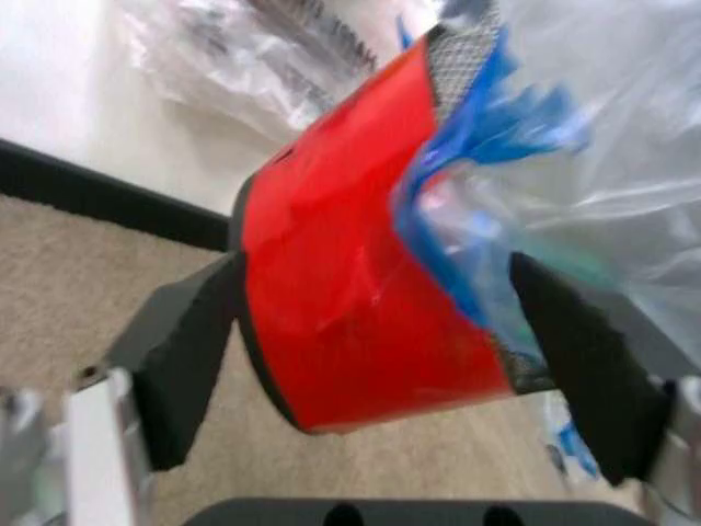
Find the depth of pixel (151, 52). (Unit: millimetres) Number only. 304
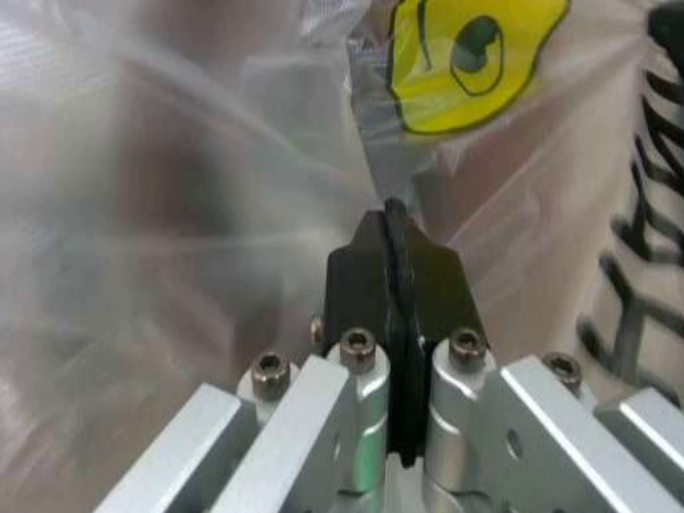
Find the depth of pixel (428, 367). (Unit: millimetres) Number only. 92
